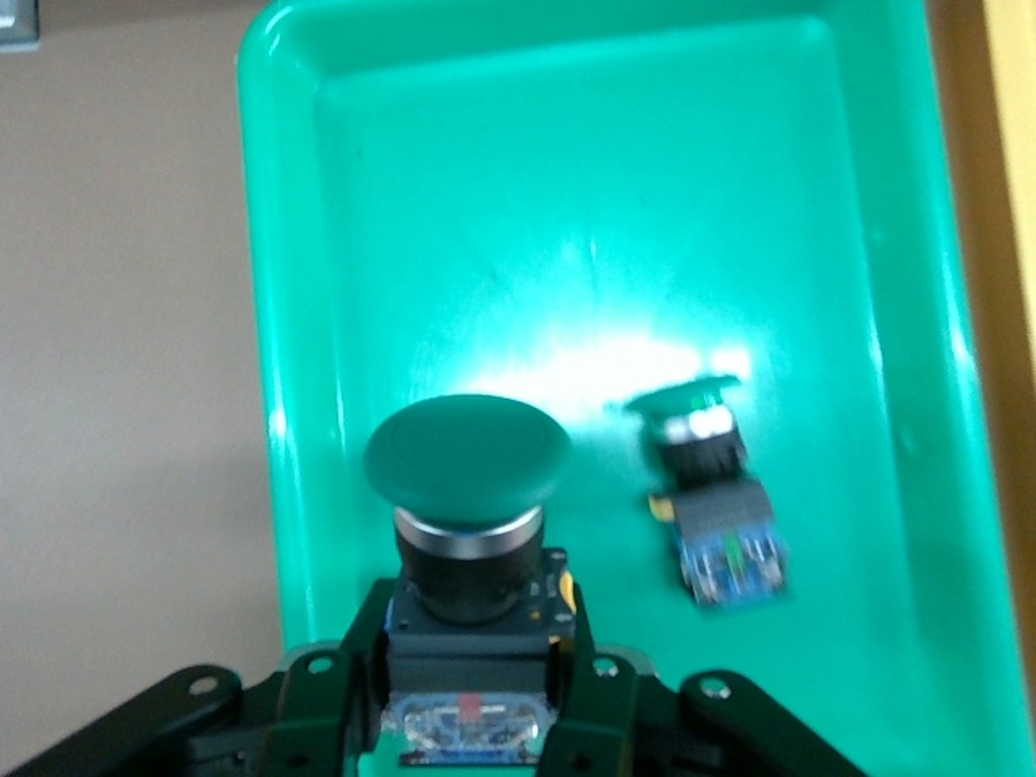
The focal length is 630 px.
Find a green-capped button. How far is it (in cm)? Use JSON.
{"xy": [462, 460], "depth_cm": 11.8}
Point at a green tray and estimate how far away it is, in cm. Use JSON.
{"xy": [567, 206], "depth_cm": 25.0}
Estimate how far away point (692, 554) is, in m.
0.215
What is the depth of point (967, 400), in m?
0.217
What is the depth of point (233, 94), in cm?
26.1
